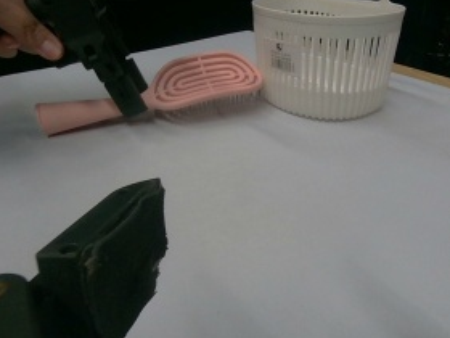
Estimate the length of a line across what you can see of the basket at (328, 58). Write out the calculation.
True size ≈ 14.0 cm
Edge pixels: (256, 53), (394, 53)
Apparent size = 394 − 256 = 138 px
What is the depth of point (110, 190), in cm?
26.6
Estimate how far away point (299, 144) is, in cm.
32.2
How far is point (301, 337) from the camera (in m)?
0.168
